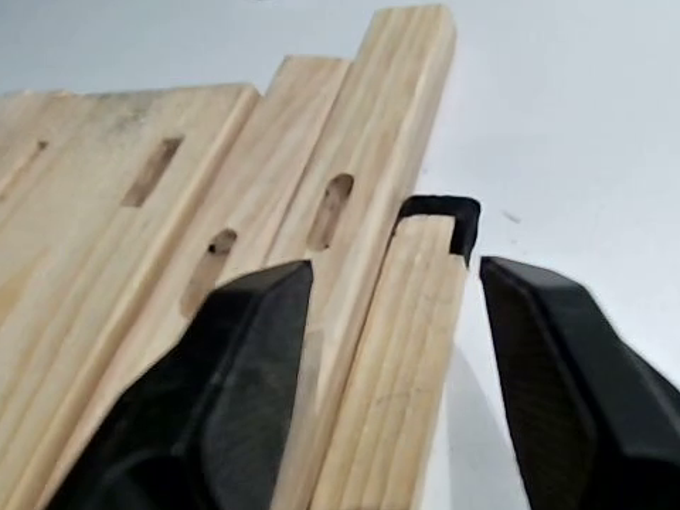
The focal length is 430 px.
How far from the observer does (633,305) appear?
113mm

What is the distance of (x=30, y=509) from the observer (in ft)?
0.423

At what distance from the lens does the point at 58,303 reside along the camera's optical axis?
6.52 inches

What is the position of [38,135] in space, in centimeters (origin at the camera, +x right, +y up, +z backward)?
(-15.6, 6.2, -24.0)

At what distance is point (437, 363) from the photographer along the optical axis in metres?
0.116

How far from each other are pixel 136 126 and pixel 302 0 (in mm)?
129

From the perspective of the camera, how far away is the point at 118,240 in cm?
17.3

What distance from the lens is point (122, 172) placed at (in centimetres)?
19.4

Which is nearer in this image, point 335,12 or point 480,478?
point 480,478

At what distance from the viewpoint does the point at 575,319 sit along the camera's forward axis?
6.3 cm

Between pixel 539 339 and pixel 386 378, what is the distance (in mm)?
60

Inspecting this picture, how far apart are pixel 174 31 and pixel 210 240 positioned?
0.699 ft

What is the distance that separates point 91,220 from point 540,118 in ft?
0.596

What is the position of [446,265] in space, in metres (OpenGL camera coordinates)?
(0.033, -0.003, -0.130)

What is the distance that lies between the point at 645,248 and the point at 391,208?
0.078m

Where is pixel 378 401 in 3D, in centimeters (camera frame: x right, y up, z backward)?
(1.1, -4.0, -11.6)

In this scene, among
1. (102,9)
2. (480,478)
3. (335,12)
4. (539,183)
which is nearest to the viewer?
(480,478)

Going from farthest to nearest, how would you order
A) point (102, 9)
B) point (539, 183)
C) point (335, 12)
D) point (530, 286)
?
point (102, 9) → point (335, 12) → point (539, 183) → point (530, 286)

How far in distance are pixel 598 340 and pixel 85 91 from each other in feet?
1.115

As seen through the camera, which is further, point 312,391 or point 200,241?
point 200,241

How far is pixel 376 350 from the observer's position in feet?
0.405

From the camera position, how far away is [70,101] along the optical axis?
24.6cm

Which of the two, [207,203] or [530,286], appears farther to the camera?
[207,203]
